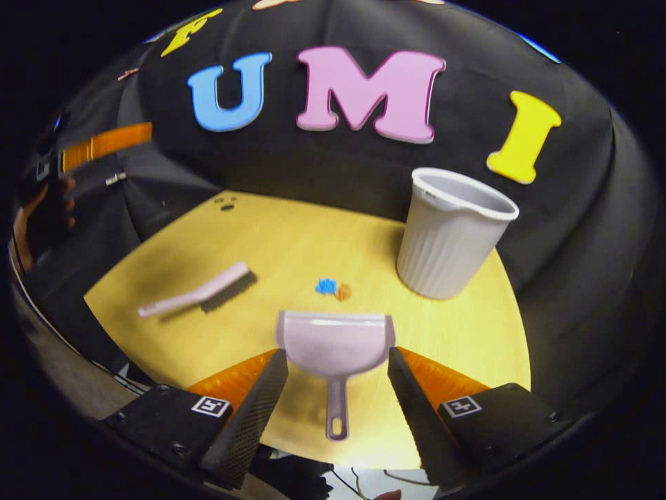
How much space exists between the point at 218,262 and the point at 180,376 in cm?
32.9

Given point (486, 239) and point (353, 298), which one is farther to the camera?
point (353, 298)

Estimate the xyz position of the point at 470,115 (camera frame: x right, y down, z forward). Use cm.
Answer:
(29.4, -33.5, 32.7)

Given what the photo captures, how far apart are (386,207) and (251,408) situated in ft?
2.021

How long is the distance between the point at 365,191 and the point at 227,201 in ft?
1.621

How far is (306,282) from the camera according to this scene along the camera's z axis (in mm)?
470

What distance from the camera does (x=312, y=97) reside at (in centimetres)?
40.1

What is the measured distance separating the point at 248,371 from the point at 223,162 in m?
0.728

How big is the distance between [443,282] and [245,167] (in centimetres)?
66.3

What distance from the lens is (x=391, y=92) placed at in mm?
350

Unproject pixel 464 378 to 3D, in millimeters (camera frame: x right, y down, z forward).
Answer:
(66, 73, 79)

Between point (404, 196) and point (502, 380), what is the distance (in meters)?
0.560

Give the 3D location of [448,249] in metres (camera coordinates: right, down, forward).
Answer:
(0.196, -0.002, 0.341)

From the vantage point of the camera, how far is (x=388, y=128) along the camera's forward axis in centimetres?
42.4

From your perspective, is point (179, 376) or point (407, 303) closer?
point (179, 376)

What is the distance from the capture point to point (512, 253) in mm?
526

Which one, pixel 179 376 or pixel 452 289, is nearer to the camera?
pixel 179 376

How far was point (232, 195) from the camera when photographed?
29.49 inches

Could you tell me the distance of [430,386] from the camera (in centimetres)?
8.0

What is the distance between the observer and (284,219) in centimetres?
63.5

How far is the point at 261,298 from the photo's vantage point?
0.431 m
